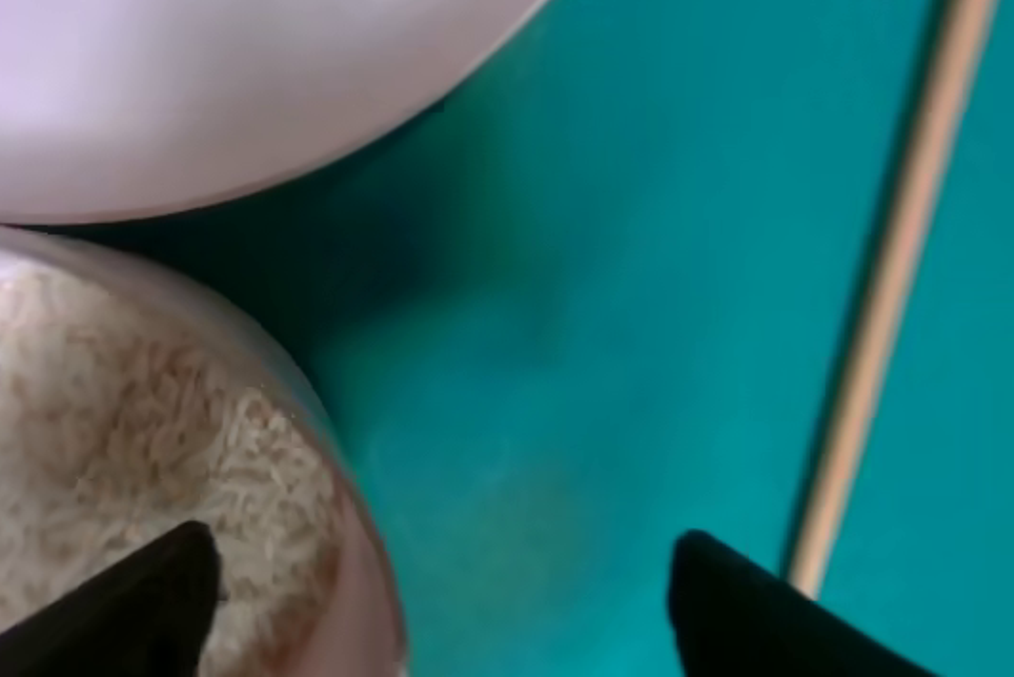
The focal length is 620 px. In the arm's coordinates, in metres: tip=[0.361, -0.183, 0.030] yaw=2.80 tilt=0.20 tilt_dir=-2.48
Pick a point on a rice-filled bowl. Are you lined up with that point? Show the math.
Rice-filled bowl: pixel (56, 428)
Where the gripper would land: (424, 458)
Gap right in the picture ≈ -0.062 m
Gap up in the picture ≈ 0.016 m
Picture right, in the arm's axes = (cos(yaw), sin(yaw)) = (cos(2.80), sin(2.80)) = (-0.942, 0.335)
Picture up, in the arm's axes = (-sin(yaw), cos(yaw)) = (-0.335, -0.942)
Move = gap right × picture right + gap up × picture up = -0.062 × (-0.942, 0.335) + 0.016 × (-0.335, -0.942) = (0.053, -0.036) m
Goal = tip + move = (0.361, -0.183) + (0.053, -0.036) = (0.414, -0.219) m
Length of the move = √(0.053² + (-0.036)²) = 0.064 m
Lined up (within 0.02 m)? 0.064 ≥ 0.02, so no
